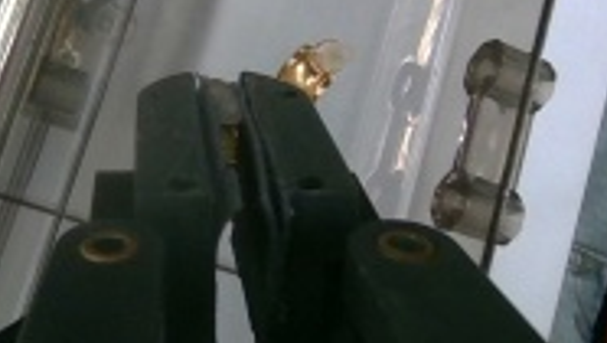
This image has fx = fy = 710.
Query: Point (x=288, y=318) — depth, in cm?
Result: Maybe 8.3 cm.
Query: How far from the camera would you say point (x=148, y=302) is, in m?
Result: It's roughly 0.064 m from the lens.
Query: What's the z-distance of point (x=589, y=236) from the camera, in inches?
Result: Depth: 14.7 in.
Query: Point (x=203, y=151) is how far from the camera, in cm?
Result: Maybe 8.9 cm.
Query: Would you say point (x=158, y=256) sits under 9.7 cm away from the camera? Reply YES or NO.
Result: YES
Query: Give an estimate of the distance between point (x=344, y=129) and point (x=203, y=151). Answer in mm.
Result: About 130 mm apart.
